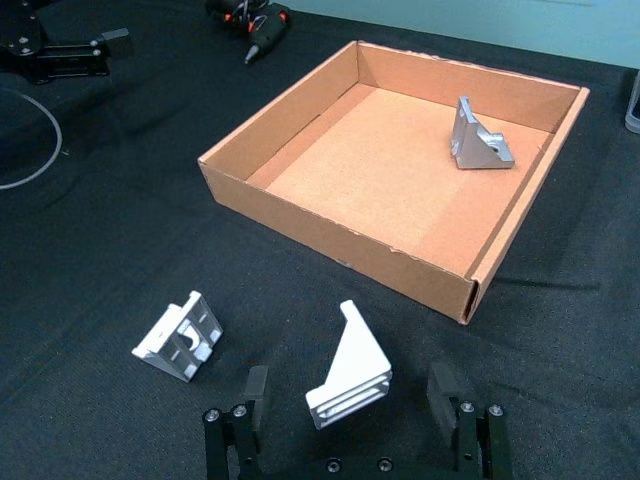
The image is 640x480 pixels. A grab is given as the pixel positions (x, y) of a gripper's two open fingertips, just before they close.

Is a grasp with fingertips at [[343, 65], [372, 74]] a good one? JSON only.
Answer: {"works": false, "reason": "finger_hits_object"}

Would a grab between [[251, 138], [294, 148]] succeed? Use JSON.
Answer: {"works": true}

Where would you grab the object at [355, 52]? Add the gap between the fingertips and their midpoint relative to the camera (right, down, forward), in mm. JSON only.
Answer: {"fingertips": [[492, 205], [548, 231]], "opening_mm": 36, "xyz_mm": [126, -14, 246]}

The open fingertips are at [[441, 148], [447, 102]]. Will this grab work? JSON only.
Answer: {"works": false, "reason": "slips"}

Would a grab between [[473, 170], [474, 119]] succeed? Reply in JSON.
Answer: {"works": true}

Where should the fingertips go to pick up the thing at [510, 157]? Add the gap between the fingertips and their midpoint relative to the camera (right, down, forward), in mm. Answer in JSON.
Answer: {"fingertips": [[425, 148], [531, 146]], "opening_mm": 75, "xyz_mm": [117, -69, 289]}

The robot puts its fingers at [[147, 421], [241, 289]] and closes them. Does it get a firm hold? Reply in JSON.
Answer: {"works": true}

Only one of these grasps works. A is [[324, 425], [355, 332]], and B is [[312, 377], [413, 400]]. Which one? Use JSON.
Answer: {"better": "B", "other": "too_narrow"}

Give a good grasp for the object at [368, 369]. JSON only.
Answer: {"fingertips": [[268, 440], [408, 338]]}

